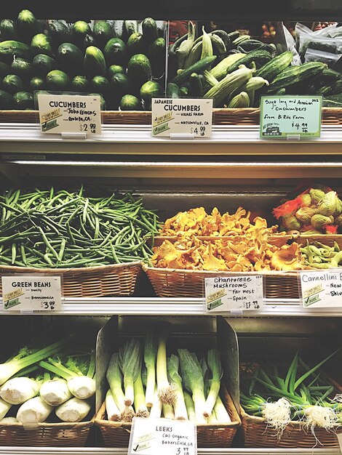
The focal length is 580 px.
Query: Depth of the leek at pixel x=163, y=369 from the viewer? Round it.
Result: It's about 156 centimetres away.
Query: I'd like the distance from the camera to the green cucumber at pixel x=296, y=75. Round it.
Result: I'd say 152 centimetres.
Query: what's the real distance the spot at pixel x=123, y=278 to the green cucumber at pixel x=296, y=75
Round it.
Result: Roughly 70 centimetres.
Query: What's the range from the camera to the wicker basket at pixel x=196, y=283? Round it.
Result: Its depth is about 145 centimetres.
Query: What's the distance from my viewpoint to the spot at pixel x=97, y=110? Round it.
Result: Approximately 142 centimetres.
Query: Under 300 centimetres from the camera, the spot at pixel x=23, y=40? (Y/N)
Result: Y
